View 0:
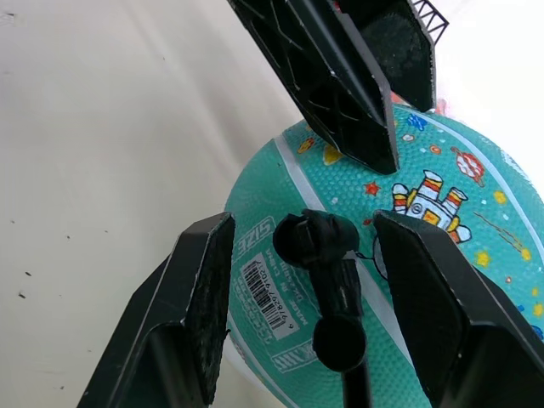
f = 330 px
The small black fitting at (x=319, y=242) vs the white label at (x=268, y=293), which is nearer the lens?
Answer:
the small black fitting
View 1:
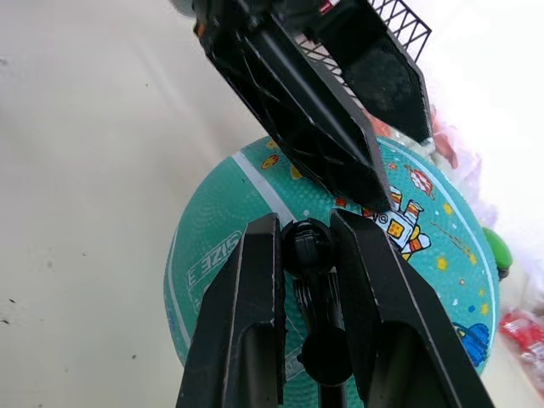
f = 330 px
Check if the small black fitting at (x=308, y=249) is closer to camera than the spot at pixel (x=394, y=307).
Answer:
no
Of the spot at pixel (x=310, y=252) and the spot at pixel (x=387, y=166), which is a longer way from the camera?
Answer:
the spot at pixel (x=387, y=166)
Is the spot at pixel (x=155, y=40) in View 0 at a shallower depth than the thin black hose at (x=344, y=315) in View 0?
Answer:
no
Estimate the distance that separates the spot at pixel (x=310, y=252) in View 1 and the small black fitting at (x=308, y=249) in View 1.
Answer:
~0.1 cm
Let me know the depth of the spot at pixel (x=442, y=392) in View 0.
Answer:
~6.5 cm
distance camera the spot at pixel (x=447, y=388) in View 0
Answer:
~6.3 cm
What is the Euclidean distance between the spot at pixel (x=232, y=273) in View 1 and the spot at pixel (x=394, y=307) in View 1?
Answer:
~3.2 cm
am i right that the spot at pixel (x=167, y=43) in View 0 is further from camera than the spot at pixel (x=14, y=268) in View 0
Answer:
yes
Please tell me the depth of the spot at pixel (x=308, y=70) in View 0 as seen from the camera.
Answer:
~10.3 cm
